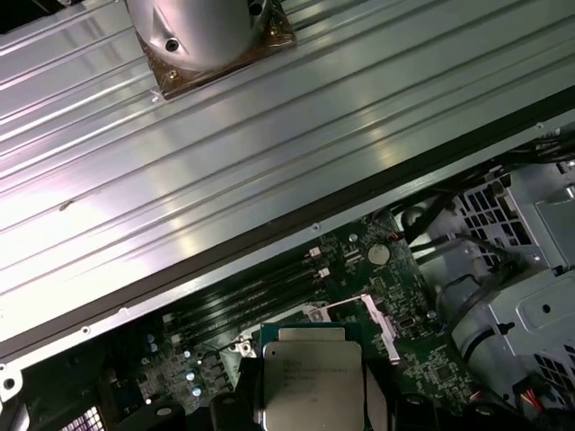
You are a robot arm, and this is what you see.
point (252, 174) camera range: 0.380 m
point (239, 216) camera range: 0.376 m
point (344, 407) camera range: 0.141 m
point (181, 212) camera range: 0.379 m
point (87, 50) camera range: 0.406 m
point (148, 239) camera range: 0.377 m
